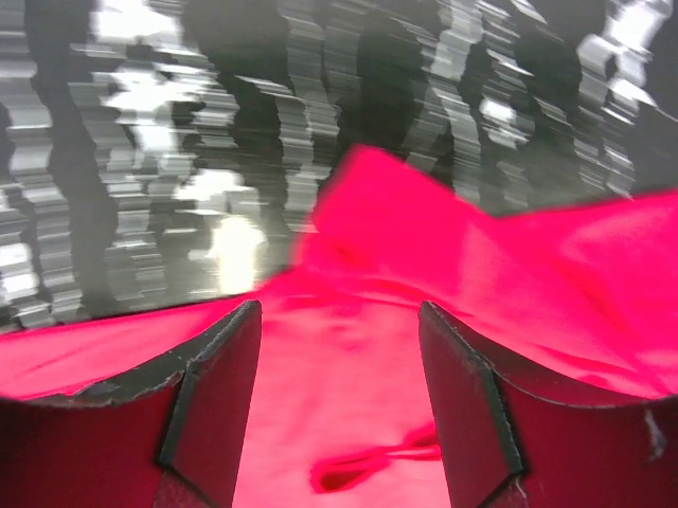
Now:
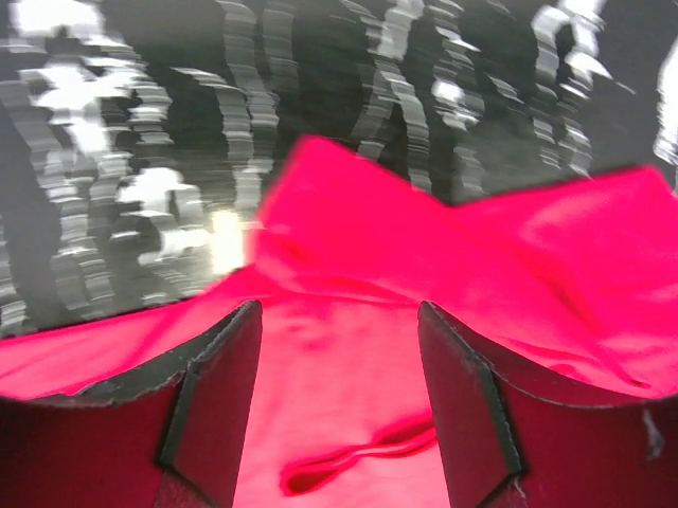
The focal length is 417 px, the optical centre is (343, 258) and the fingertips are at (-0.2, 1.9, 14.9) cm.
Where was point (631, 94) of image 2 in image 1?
[675, 123]
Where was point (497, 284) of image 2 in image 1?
[535, 294]
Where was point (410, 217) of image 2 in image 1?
[455, 226]
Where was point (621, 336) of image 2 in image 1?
[656, 350]
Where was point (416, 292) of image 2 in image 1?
[457, 298]
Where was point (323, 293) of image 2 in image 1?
[368, 295]
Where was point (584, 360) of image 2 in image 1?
[619, 372]
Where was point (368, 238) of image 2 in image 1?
[414, 244]
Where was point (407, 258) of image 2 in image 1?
[450, 265]
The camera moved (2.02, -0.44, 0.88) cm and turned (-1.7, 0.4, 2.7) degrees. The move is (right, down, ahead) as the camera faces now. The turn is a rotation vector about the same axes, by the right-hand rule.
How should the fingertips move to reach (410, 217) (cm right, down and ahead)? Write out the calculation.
Same point in image 1: (455, 226)
Lens distortion: small
With the camera's turn undone = (455, 226) rotated by (1.7, -0.4, -2.7) degrees = (450, 208)
Shift in x = 450 − 410 = 40 px
Pixels from centre = 450 − 343 = 107 px
Depth = (focal length × move right − pixels from centre × move ahead) / shift = (417 × 2.02 − 107 × 0.88) / 40 = (842.34 − 94.16) / 40 = 748.18 / 40 = 18.7 cm
Right of the camera = (x − centre x) × depth / focal length = (410 − 343) × 18.7 / 417 = 3.0 cm
Down from the camera = (y − centre y) × depth / focal length = (217 − 258) × 18.7 / 417 = -1.8 cm
From the fingertips = (right, down, depth) − fingertips = (3.0, -1.8, 18.7) − (-0.2, 1.9, 14.9) = (3.2, -3.7, 3.8) cm
If I closed now, would that point be between the fingertips? no
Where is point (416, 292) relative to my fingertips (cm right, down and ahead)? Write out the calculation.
Same point in image 1: (457, 298)
Lens distortion: small
With the camera's turn undone = (457, 298) rotated by (1.7, -0.4, -2.7) degrees = (455, 280)
Shift in x = 455 − 416 = 39 px
Pixels from centre = 455 − 343 = 112 px
Depth = (focal length × move right − pixels from centre × move ahead) / shift = (417 × 2.02 − 112 × 0.88) / 39 = (842.34 − 98.56) / 39 = 743.78 / 39 = 19.1 cm
Right of the camera = (x − centre x) × depth / focal length = (416 − 343) × 19.1 / 417 = 3.3 cm
Down from the camera = (y − centre y) × depth / focal length = (292 − 258) × 19.1 / 417 = 1.6 cm
From the fingertips = (right, down, depth) − fingertips = (3.3, 1.6, 19.1) − (-0.2, 1.9, 14.9) = (3.5, -0.3, 4.2) cm
If I closed now, would that point be between the fingertips? no
